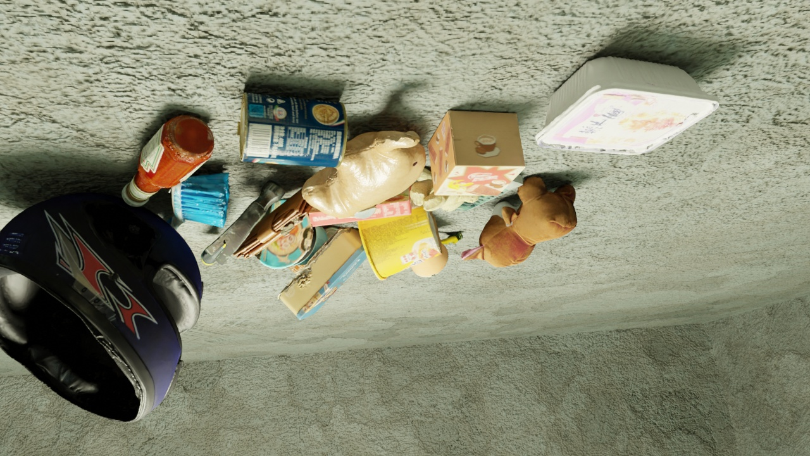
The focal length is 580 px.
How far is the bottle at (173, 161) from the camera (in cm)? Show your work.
Endpoints: (124, 200), (205, 123)
True size ≈ 14.0 cm
Apparent size = √((205 − 124)² + (200 − 123)²) = 112 px
Distance = focal length × true size ÷ apparent size = 580 × 14.0 ÷ 112 = 72.5 cm
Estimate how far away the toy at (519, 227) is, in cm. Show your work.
Endpoints: (486, 261), (570, 184)
True size ≈ 19.5 cm
Apparent size = √((570 − 486)² + (261 − 184)²) = 114 px
Distance = focal length × true size ÷ apparent size = 580 × 19.5 ÷ 114 = 99.2 cm
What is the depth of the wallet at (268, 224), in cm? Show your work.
Endpoints: (235, 256), (305, 200)
True size ≈ 13.2 cm
Apparent size = √((305 − 235)² + (256 − 200)²) = 90 px
Distance = focal length × true size ÷ apparent size = 580 × 13.2 ÷ 90 = 85.1 cm
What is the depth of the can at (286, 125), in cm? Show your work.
Endpoints: (238, 126), (348, 137)
True size ≈ 12.3 cm
Apparent size = √((348 − 238)² + (137 − 126)²) = 111 px
Distance = focal length × true size ÷ apparent size = 580 × 12.3 ÷ 111 = 64.3 cm
